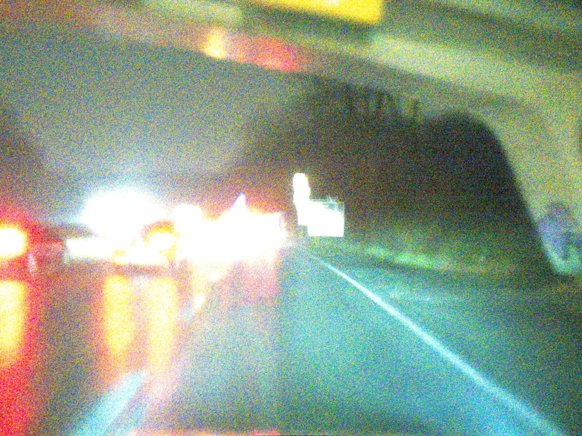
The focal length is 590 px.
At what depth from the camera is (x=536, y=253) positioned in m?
23.5

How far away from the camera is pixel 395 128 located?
143 ft

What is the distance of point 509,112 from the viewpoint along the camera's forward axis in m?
16.9

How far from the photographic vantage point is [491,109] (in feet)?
56.6

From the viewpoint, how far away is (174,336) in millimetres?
7548

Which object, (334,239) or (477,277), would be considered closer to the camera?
(477,277)

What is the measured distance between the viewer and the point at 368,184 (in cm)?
5060

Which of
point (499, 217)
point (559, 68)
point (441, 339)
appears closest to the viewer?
point (441, 339)

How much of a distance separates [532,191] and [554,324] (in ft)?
31.7

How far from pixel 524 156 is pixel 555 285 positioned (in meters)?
4.62

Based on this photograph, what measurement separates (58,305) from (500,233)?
15.9 metres

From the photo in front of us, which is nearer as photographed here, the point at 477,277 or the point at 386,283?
the point at 386,283

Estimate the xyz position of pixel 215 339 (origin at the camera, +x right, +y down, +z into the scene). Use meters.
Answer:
(-0.95, 1.45, 7.36)

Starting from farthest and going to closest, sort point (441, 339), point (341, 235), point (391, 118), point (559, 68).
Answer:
point (391, 118)
point (341, 235)
point (559, 68)
point (441, 339)

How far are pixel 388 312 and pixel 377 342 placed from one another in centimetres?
248

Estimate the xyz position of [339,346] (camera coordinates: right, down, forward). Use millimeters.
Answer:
(592, 1488, 7158)

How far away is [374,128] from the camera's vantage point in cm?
4340

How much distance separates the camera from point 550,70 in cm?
1626

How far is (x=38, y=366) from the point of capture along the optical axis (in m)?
6.09

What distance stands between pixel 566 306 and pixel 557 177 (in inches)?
241

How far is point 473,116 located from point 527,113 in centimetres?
171

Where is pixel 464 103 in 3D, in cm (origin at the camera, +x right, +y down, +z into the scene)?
(510, -320, 1717)

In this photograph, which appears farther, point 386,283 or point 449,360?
point 386,283
